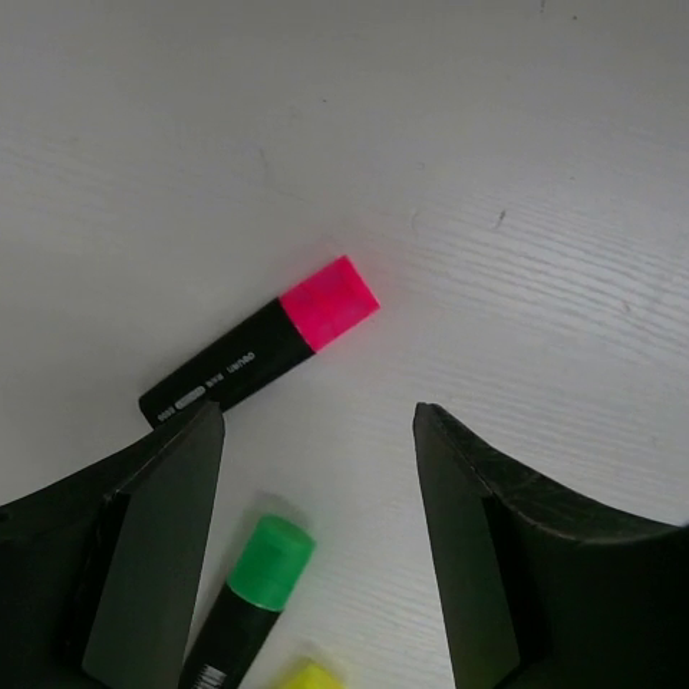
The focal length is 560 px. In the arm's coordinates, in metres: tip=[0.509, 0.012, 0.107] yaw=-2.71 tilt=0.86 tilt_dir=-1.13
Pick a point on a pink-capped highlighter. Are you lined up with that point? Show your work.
Pink-capped highlighter: pixel (292, 329)
Going straight down, the gripper lands at: (326, 384)
Error right in the picture ≈ -0.012 m
Error up in the picture ≈ 0.023 m
Picture right, in the arm's axes = (cos(yaw), sin(yaw)) = (cos(-2.71), sin(-2.71)) = (-0.908, -0.418)
Picture up, in the arm's axes = (-sin(yaw), cos(yaw)) = (0.418, -0.908)
Move = error right × picture right + error up × picture up = -0.012 × (-0.908, -0.418) + 0.023 × (0.418, -0.908) = (0.021, -0.016) m
Target = tip + move = (0.509, 0.012) + (0.021, -0.016) = (0.530, -0.004) m
Distance to move = √(0.021² + (-0.016)²) = 0.026 m
Lined up (within 0.02 m)? 0.026 ≥ 0.02, so no
